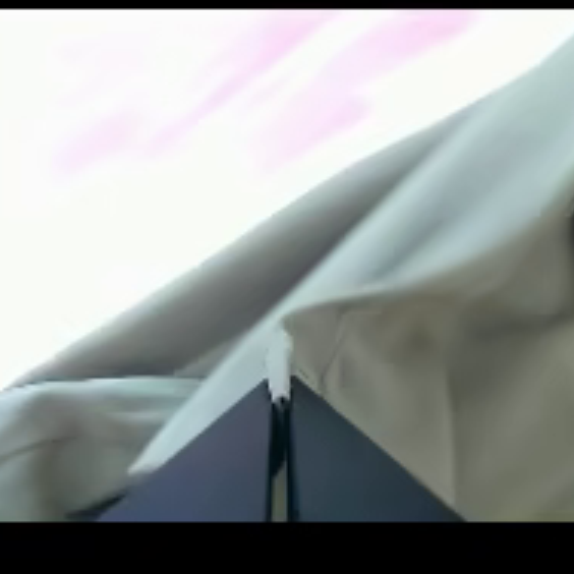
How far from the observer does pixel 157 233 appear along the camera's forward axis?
0.257 meters

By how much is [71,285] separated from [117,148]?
53mm

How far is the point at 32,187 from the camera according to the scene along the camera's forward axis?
0.834ft

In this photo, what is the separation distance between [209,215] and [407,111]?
0.285 ft

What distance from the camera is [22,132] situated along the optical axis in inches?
10.16

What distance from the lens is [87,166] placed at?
0.258 metres

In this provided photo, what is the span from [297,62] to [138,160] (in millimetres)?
72

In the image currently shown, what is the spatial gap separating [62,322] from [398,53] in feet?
0.532

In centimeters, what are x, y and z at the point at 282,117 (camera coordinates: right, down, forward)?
(-0.2, -6.3, 27.3)

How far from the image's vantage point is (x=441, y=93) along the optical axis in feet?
0.932

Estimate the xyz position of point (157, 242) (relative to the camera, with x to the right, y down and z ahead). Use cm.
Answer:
(-4.5, -1.6, 25.6)

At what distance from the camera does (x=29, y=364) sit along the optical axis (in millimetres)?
241

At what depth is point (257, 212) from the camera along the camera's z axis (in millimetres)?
264

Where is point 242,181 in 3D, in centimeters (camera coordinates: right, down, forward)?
(-1.6, -3.8, 26.5)

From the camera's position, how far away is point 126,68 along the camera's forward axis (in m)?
0.269

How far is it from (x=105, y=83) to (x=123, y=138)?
2.3 centimetres

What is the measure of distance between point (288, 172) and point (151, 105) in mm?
56

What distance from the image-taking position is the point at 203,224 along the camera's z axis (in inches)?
10.24
